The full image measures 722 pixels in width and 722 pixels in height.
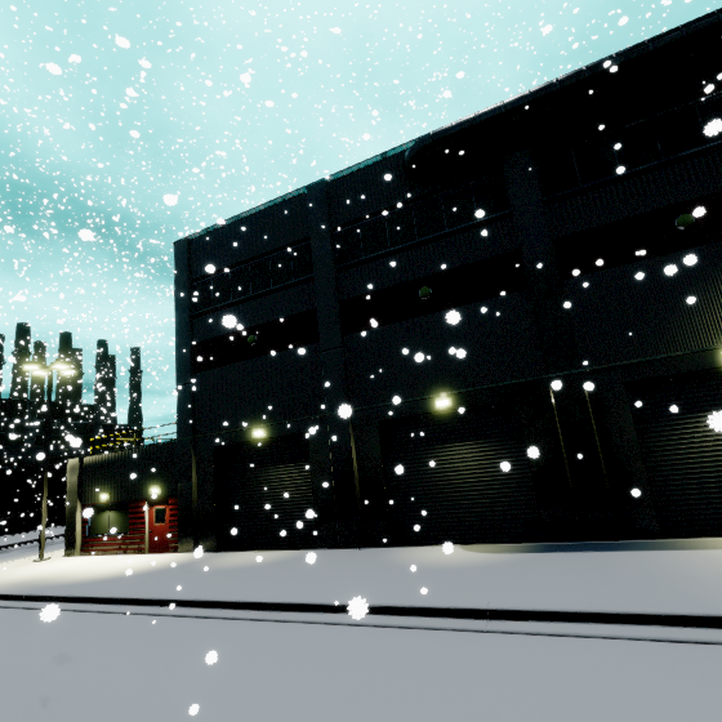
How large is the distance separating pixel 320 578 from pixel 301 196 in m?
15.2

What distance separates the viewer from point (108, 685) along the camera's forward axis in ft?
23.3

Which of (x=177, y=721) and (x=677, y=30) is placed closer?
(x=177, y=721)

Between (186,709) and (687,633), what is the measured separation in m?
7.65

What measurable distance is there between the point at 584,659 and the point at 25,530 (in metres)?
52.1

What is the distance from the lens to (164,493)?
19.2 metres

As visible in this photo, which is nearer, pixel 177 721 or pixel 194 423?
pixel 177 721

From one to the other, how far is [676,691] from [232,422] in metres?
16.3

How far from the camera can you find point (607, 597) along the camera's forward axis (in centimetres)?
743

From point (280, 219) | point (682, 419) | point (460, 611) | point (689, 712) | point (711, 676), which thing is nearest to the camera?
point (689, 712)

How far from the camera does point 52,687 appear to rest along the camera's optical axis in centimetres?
728

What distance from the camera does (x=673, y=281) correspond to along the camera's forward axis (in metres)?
11.9

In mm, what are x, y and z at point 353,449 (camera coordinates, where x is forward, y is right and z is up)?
(15267, -251, -3300)

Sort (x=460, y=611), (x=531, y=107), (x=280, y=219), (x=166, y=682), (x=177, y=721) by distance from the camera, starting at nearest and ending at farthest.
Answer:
(x=177, y=721) < (x=166, y=682) < (x=460, y=611) < (x=531, y=107) < (x=280, y=219)

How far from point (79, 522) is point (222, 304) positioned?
44.5ft

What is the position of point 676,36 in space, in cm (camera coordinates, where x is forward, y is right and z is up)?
(1176, 901, 924)

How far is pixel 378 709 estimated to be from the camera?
5.37 m

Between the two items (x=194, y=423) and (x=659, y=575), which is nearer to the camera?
(x=659, y=575)

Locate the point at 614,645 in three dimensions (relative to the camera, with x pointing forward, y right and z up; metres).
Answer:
(6.23, 3.95, -4.44)

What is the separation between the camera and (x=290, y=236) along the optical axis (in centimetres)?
1847

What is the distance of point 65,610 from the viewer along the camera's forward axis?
39.6 feet

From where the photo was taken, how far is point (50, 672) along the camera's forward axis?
7.93 meters

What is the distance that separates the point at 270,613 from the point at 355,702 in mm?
4541
